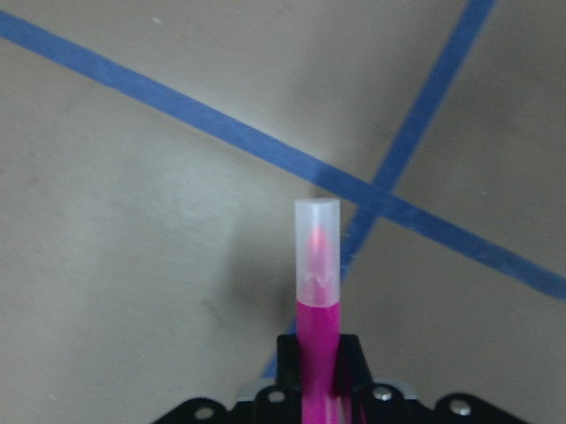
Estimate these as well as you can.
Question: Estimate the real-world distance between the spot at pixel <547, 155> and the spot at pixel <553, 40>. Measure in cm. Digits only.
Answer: 4.5

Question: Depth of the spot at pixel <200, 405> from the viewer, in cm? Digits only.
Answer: 10.9

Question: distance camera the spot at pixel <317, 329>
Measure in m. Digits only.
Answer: 0.138

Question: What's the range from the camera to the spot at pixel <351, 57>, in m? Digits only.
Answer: 0.162

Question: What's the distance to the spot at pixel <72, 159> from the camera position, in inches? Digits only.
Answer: 6.7

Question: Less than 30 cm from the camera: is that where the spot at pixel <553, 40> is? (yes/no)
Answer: yes

